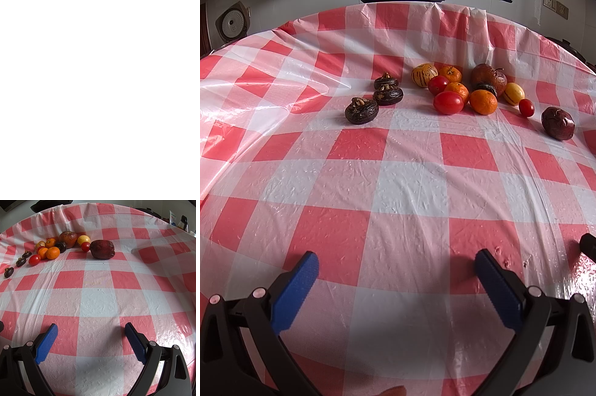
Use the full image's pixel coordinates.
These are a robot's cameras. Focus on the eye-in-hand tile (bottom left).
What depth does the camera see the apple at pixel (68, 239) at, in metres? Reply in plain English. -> The apple at pixel (68, 239) lies at roughly 0.241 m from the camera.
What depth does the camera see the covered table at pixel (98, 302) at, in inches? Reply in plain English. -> The z-distance from the camera to the covered table at pixel (98, 302) is 5.7 in.
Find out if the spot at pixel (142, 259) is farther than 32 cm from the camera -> Nope.
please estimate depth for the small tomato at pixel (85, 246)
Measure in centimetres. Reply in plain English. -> From the viewpoint of this photo, the small tomato at pixel (85, 246) is 24.1 cm away.
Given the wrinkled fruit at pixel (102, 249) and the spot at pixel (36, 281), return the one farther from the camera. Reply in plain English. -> Of the wrinkled fruit at pixel (102, 249) and the spot at pixel (36, 281), the more remote from the camera is the wrinkled fruit at pixel (102, 249).
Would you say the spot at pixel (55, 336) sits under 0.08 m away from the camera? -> Nope.
